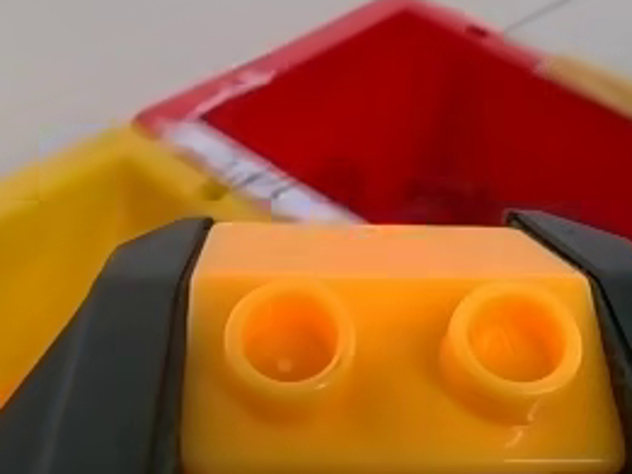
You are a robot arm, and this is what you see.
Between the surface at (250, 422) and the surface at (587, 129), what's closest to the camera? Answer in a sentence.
Of the surface at (250, 422) and the surface at (587, 129), the shallower in depth is the surface at (250, 422).
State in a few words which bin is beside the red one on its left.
A yellow bin
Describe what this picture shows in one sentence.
A yellow-orange plastic block with two hollow studs is held between dark gripper fingers, with blurry yellow and red open bins on a pale surface behind it.
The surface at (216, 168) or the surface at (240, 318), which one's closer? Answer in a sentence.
Of the surface at (216, 168) and the surface at (240, 318), the one nearer the lens is the surface at (240, 318).
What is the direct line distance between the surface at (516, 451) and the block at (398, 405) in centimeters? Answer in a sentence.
In the real scene, the surface at (516, 451) and the block at (398, 405) are separated by 0.9 centimetres, point to point.
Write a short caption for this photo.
Toy block held above colorful bins
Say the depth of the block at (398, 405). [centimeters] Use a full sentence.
The distance from the camera to the block at (398, 405) comes out to 7.3 centimetres.
